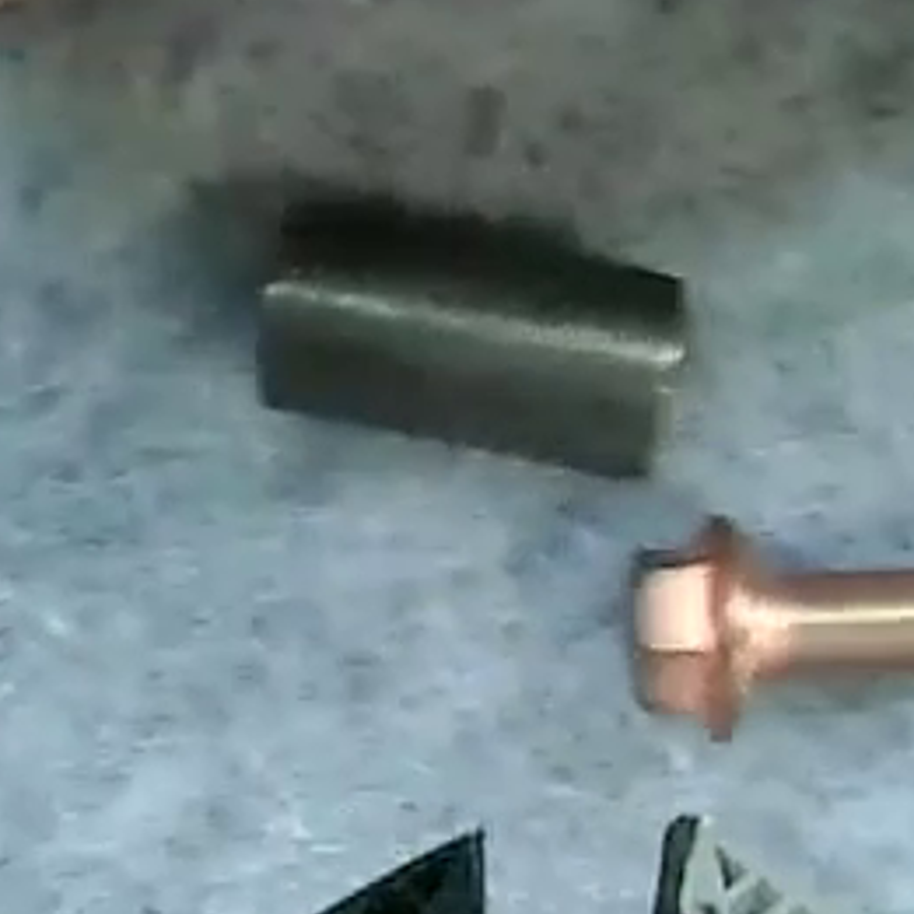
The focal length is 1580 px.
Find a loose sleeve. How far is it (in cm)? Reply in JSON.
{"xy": [471, 376], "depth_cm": 13.0}
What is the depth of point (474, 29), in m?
0.132
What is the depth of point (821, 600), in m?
0.144
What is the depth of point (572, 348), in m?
0.128
